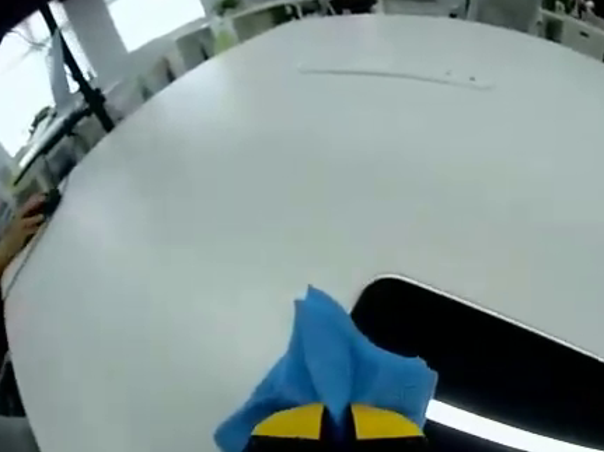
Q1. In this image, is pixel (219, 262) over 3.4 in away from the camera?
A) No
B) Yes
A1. B) Yes

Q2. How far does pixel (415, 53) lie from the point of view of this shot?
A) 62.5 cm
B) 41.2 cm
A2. B) 41.2 cm

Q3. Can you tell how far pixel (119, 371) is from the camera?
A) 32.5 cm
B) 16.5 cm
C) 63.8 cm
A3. B) 16.5 cm

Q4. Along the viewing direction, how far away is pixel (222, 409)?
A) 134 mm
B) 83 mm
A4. A) 134 mm

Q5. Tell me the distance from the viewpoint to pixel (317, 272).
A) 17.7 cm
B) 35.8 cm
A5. A) 17.7 cm

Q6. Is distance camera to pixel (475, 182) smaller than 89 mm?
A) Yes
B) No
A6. B) No

